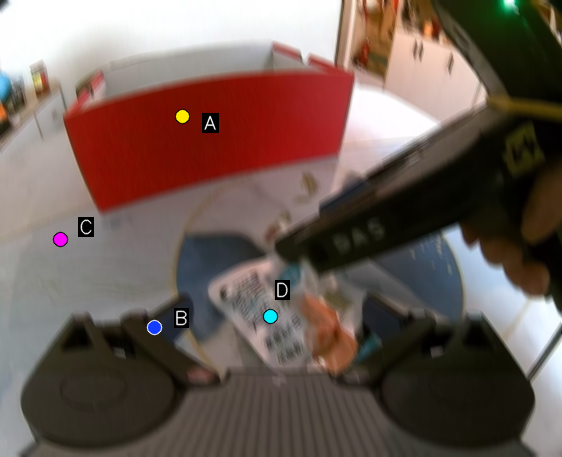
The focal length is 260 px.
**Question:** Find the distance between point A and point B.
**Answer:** Roughly 17.1 centimeters.

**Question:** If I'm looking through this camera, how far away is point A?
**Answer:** Roughly 19.3 centimeters.

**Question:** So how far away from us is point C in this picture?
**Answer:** Roughly 19.5 centimeters.

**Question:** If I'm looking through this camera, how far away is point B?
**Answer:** Roughly 9.0 centimeters.

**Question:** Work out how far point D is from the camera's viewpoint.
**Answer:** Roughly 14.7 centimeters.

